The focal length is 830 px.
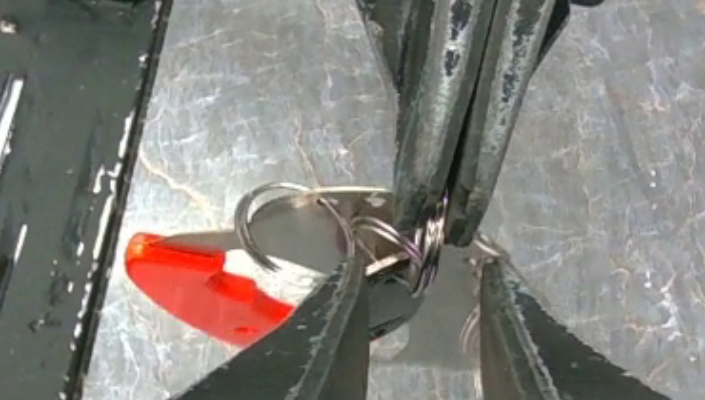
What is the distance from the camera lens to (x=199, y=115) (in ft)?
1.525

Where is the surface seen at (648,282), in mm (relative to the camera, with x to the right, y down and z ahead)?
(166, 46, 446)

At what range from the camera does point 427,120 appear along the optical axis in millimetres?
122

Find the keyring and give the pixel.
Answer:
(382, 239)

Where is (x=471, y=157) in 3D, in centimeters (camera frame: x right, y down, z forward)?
(1.8, -0.6, 12.3)

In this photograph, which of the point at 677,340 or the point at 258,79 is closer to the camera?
the point at 677,340

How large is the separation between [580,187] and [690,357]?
0.111m

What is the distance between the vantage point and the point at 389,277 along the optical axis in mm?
138

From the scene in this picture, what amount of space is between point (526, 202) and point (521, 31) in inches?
13.62

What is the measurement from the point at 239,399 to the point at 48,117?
15.95 inches

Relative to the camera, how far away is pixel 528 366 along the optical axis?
0.092 meters

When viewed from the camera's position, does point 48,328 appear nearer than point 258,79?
Yes

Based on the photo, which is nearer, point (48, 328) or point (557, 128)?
point (48, 328)

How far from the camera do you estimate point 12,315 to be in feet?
1.385

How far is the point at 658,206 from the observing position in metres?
0.462

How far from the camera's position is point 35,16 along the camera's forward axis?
0.475m

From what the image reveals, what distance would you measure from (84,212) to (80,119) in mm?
53

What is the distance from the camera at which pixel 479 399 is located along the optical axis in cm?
42.1
